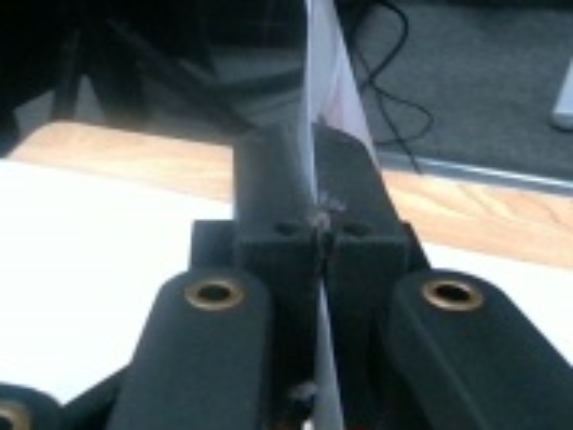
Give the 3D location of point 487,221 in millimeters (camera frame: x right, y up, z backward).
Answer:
(122, -3, -448)

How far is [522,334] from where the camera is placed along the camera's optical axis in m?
0.069

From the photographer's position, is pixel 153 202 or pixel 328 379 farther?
pixel 153 202

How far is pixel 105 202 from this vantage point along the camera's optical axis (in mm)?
494

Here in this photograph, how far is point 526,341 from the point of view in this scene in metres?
0.068

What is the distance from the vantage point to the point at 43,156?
57.0 centimetres

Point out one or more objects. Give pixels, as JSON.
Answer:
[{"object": "thin sheet", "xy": [318, 72]}]

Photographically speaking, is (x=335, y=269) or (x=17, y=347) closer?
(x=335, y=269)

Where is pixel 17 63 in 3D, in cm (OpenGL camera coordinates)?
(-53.1, 30.0, -132.9)

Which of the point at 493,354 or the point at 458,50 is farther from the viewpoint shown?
the point at 458,50

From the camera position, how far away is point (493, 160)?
4.673ft

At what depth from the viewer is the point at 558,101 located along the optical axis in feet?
4.752

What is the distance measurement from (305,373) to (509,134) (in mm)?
1465

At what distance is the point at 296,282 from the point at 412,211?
387 mm

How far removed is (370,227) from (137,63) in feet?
5.015

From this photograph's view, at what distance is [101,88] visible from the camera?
1525mm

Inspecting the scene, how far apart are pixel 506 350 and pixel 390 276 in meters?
0.019

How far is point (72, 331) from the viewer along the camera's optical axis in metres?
0.409
